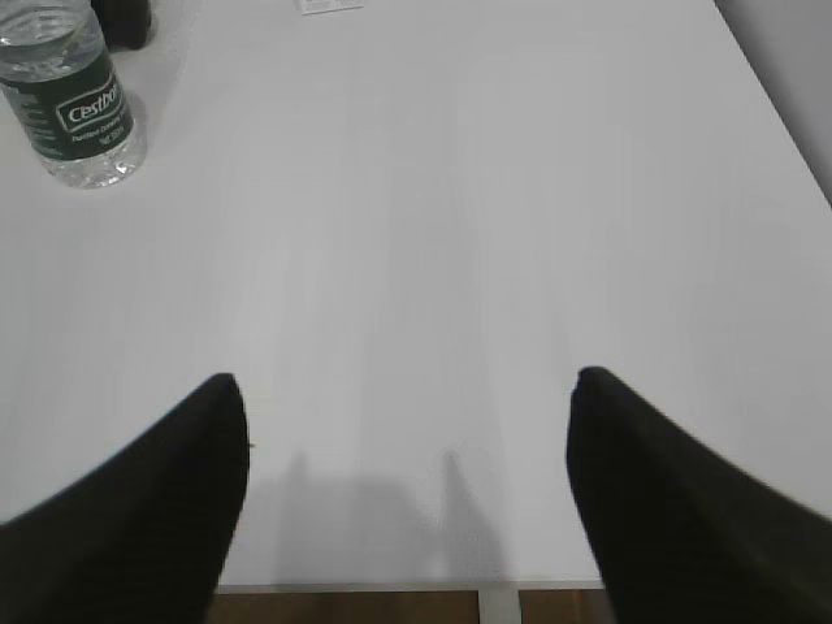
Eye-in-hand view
remaining stroke from fingertips to the bottle:
9.4 in
the bottle left/right from fingers:
left 6.7 in
